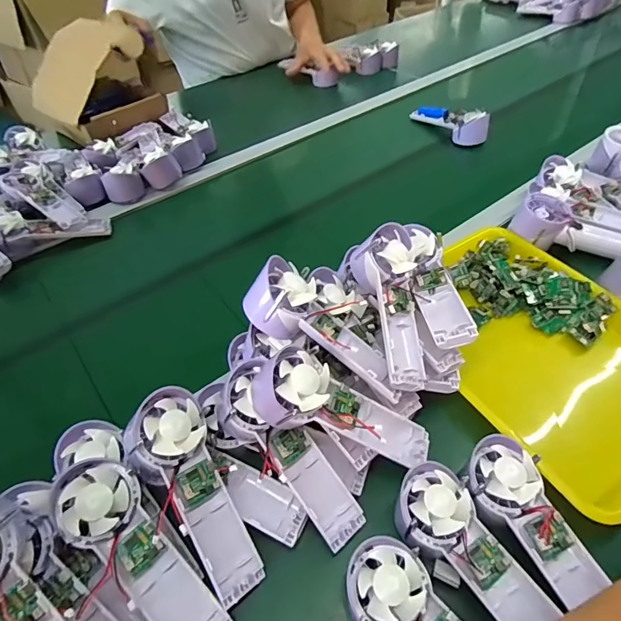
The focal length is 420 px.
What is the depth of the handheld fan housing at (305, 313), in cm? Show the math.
Opposite edges: (243, 308), (400, 394)
Real size ≈ 17.3 cm
Size in pixels = √((400 − 243)² + (394 − 308)²) = 179 px
Distance from the camera = focal length × real size ÷ size in pixels = 420 × 17.3 ÷ 179 = 40.6 cm
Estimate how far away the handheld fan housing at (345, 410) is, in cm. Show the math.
Opposite edges: (262, 366), (417, 465)
Real size ≈ 16.7 cm
Size in pixels = √((417 − 262)² + (465 − 366)²) = 184 px
Distance from the camera = focal length × real size ÷ size in pixels = 420 × 16.7 ÷ 184 = 38.1 cm
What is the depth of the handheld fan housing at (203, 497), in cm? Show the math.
Opposite edges: (147, 395), (233, 606)
Real size ≈ 19.5 cm
Size in pixels = √((233 − 147)² + (606 − 395)²) = 228 px
Distance from the camera = focal length × real size ÷ size in pixels = 420 × 19.5 ÷ 228 = 35.9 cm
